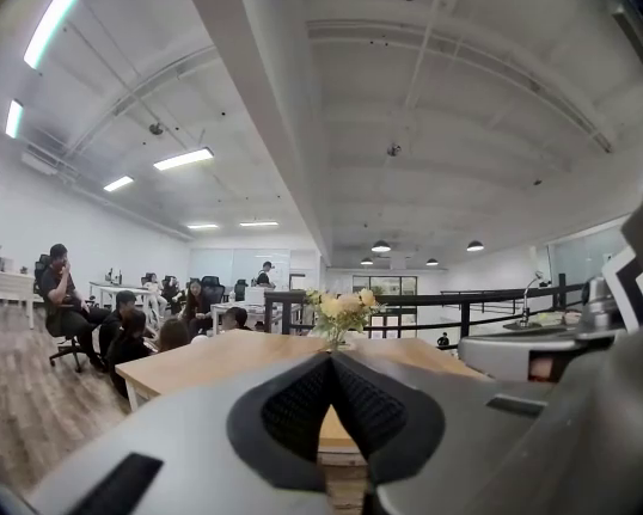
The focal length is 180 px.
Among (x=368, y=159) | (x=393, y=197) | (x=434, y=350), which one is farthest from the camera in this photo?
(x=393, y=197)

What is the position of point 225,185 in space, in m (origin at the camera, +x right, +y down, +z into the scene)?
(-2.539, -1.919, 4.303)

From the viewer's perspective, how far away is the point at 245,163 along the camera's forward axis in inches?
138.07

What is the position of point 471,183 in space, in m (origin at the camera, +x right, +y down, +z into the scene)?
(3.603, -1.821, 3.464)

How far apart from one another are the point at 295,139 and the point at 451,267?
22.118 feet

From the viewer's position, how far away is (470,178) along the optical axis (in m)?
3.316

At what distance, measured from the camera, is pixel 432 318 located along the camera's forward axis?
6.305 meters

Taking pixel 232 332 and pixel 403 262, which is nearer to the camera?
pixel 232 332

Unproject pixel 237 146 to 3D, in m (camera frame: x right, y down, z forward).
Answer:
(-1.608, -2.147, 2.995)

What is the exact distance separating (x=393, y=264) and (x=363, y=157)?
12.718 feet

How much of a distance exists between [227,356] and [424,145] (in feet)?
12.895

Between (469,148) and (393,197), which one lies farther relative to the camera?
(393,197)

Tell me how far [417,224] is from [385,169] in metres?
3.142

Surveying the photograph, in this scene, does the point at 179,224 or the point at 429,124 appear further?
the point at 179,224

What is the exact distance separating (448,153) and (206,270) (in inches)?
293.69

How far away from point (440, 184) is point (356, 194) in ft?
6.884

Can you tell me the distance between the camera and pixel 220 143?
287.9 centimetres

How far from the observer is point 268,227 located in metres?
5.826

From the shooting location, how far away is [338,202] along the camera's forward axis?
5002 millimetres

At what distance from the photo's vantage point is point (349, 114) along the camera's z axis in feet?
7.651

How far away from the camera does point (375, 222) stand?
6.053m

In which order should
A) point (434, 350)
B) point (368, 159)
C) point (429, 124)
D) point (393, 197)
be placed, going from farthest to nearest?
1. point (393, 197)
2. point (368, 159)
3. point (429, 124)
4. point (434, 350)

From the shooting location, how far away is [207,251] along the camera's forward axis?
580.4 cm
